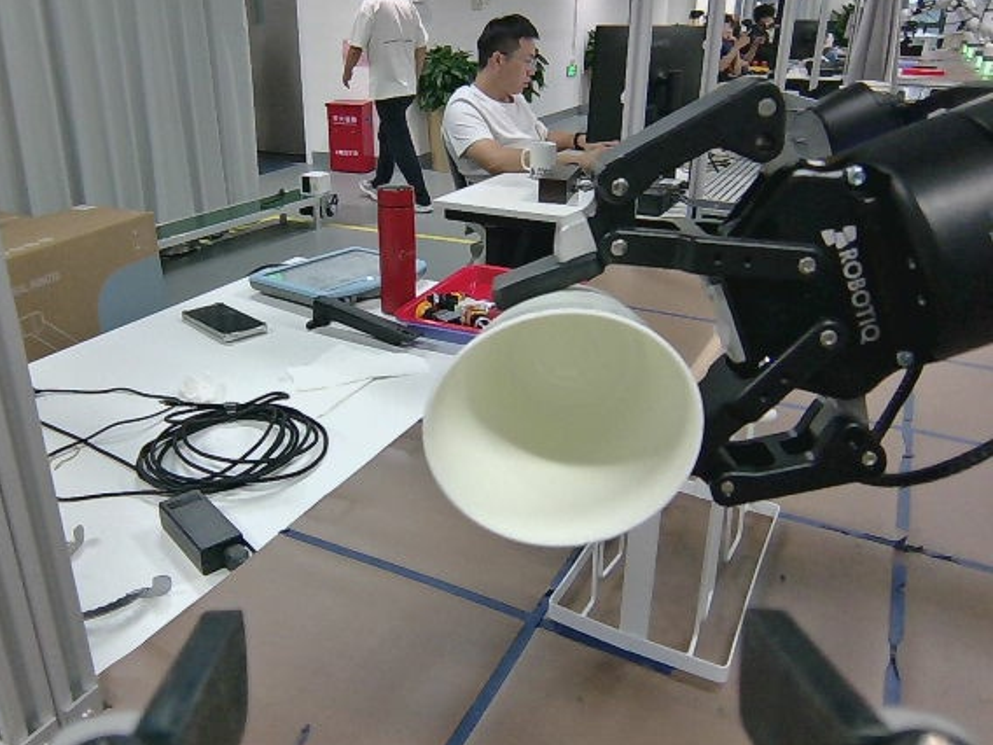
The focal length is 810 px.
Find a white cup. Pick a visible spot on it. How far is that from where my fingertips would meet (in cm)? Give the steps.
Where the fingertips would meet: at (500, 624), depth ≈ 16.0 cm
White cup: at (563, 425), depth ≈ 26.0 cm
Forward = object depth − fingertip depth = 26.0 − 16.0 = 10.0 cm
Right of the fingertips ≈ 2.8 cm
Down from the fingertips ≈ -2.8 cm
Straight-line distance = √(forward² + right² + down²) = √(10.0² + 2.8² + (-2.8)²) = 10.8 cm
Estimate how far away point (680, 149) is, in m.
0.26
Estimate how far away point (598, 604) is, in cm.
62.4
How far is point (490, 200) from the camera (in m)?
2.31
